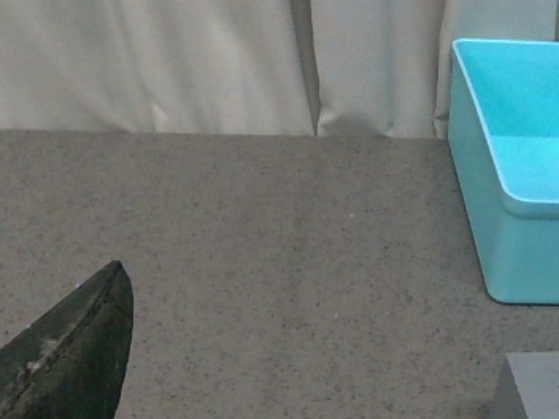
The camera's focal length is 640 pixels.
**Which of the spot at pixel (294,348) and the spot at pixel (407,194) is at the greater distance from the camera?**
The more distant is the spot at pixel (407,194).

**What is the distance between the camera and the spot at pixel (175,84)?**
The camera is 0.615m from the spot at pixel (175,84).

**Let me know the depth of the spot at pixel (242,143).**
Around 0.624m.

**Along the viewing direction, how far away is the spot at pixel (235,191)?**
Depth: 0.565m.

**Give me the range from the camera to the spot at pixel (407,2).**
Maybe 0.556m.

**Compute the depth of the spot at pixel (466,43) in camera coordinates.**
Around 0.559m.

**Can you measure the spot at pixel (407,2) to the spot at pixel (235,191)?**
approx 0.230m

